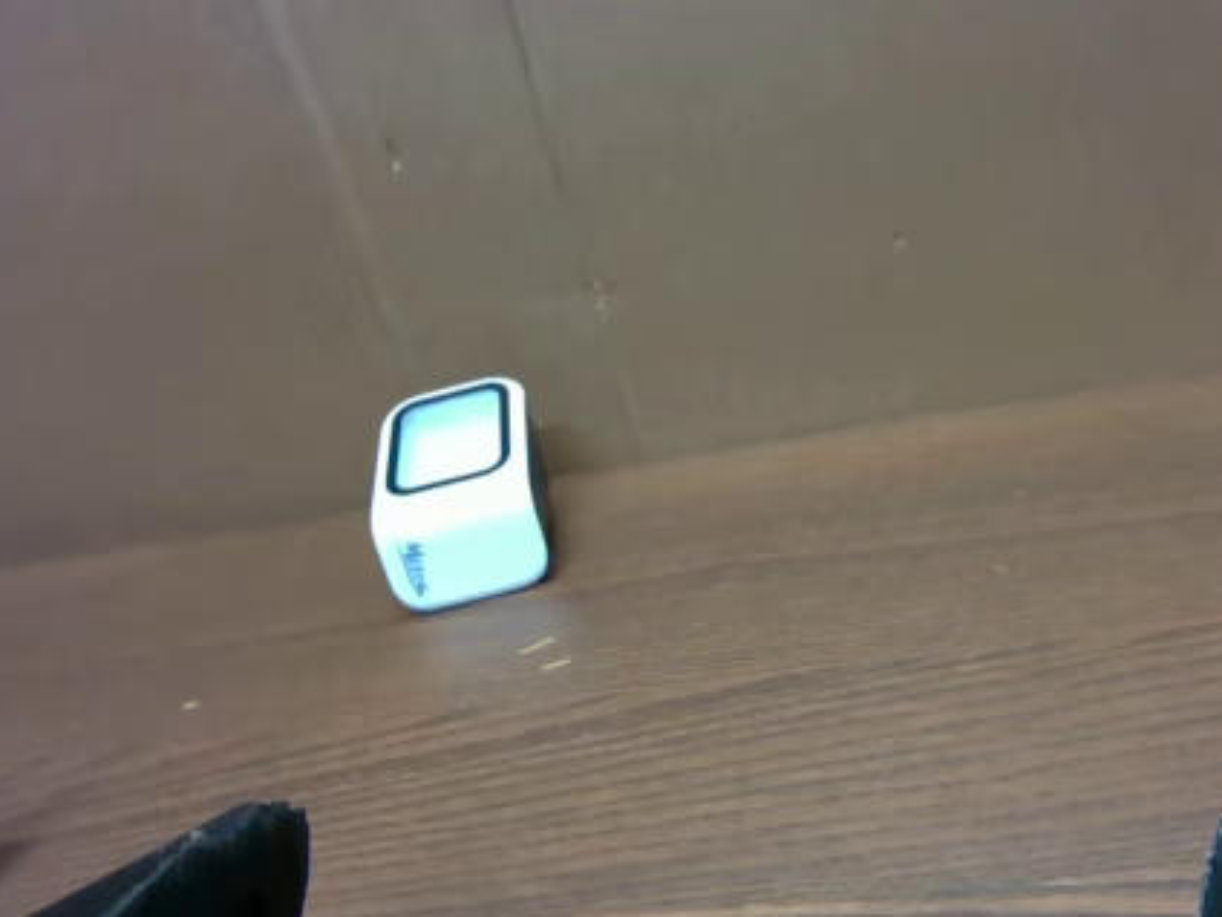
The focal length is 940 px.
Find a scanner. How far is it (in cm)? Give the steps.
Pixel: (459, 497)
Endpoints: (370, 510), (538, 481)
Apparent span = √((538 − 370)² + (510 − 481)²) = 170 px
Physical span ≈ 9.2 cm
Distance = focal length × physical span / apparent span = 940 × 9.2 / 170 = 50.9 cm
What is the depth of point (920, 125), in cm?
53.1
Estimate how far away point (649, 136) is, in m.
0.549
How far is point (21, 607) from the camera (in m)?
0.661
